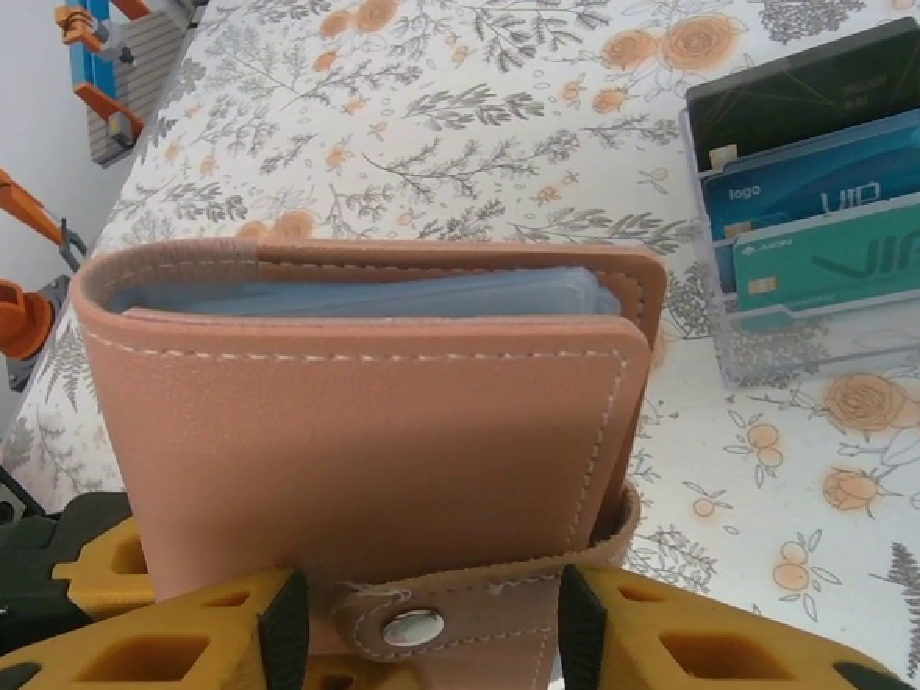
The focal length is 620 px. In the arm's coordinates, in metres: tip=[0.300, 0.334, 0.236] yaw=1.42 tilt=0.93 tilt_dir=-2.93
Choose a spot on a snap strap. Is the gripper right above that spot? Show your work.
Snap strap: pixel (444, 626)
Going straight down, the gripper lands at: (433, 597)
Error right in the picture: about -0.001 m
Error up in the picture: about -0.004 m
Picture right, in the arm's axes = (cos(yaw), sin(yaw)) = (cos(1.42), sin(1.42)) = (0.150, 0.989)
Picture up, in the arm's axes = (-sin(yaw), cos(yaw)) = (-0.989, 0.150)
Move = error right * picture right + error up * picture up = -0.001 * (0.150, 0.989) + (-0.004) * (-0.989, 0.150) = (0.004, -0.002) m
Target = tip + move = (0.300, 0.334) + (0.004, -0.002) = (0.304, 0.332) m
Distance to move = sqrt(0.004^2 + (-0.002)^2) = 0.004 m
Lined up (within 0.02 m)? 0.004 < 0.02, so yes
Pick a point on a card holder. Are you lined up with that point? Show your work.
Card holder: pixel (383, 423)
Going straight down, the gripper lands at: (433, 597)
Error right in the picture: about 0.008 m (measured parallel to the ground, though from here the point appears left of the landing spot)
Error up in the picture: about 0.018 m
Picture right, in the arm's axes = (cos(yaw), sin(yaw)) = (cos(1.42), sin(1.42)) = (0.150, 0.989)
Picture up, in the arm's axes = (-sin(yaw), cos(yaw)) = (-0.989, 0.150)
Move = error right * picture right + error up * picture up = 0.008 * (0.150, 0.989) + 0.018 * (-0.989, 0.150) = (-0.017, 0.011) m
Target = tip + move = (0.300, 0.334) + (-0.017, 0.011) = (0.283, 0.345) m
Distance to move = sqrt((-0.017)^2 + 0.011^2) = 0.02025 m
Lined up (within 0.02 m)? 0.02025 >= 0.02, so no
